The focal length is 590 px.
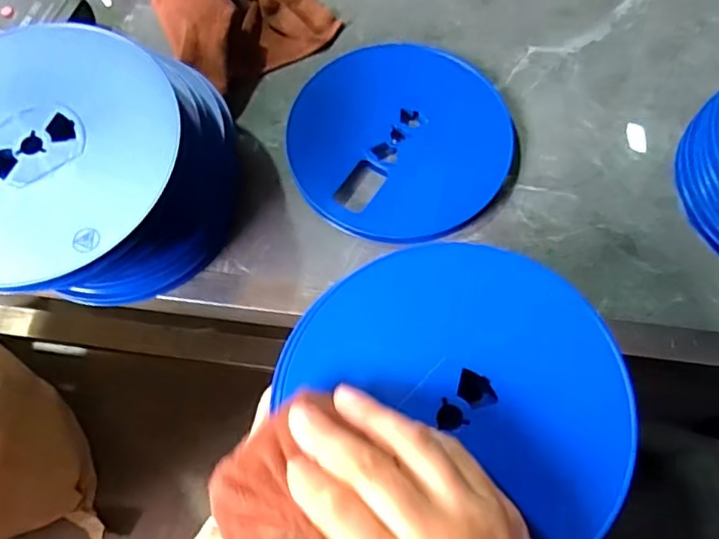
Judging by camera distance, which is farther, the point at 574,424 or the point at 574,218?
the point at 574,218

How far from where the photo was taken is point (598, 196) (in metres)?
0.449

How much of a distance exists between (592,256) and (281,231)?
0.760 feet

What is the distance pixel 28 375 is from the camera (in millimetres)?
646

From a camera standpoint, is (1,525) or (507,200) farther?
(1,525)

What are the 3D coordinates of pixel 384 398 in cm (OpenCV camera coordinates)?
(1.3, 6.6, 30.3)

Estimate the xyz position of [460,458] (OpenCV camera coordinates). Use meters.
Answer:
(0.045, 0.084, 0.262)

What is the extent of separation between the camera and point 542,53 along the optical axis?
497mm

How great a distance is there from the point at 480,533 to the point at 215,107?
31.2cm

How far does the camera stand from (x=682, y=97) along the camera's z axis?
48.8cm

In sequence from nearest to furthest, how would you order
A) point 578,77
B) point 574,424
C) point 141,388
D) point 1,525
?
point 574,424, point 578,77, point 1,525, point 141,388

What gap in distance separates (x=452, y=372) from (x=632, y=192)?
0.811 ft

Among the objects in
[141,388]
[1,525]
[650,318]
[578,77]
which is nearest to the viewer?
[650,318]

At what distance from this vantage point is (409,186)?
449 millimetres

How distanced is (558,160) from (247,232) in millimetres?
246

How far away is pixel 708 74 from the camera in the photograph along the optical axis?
49.8cm

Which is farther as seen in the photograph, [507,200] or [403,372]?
[507,200]

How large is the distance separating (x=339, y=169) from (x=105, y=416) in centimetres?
61.7

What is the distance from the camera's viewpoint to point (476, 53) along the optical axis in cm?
49.6

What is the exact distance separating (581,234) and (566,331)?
0.543 ft

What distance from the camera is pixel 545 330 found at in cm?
29.8

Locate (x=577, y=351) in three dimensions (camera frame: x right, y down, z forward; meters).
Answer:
(0.108, 0.041, 0.295)

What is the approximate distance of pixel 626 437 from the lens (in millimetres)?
287
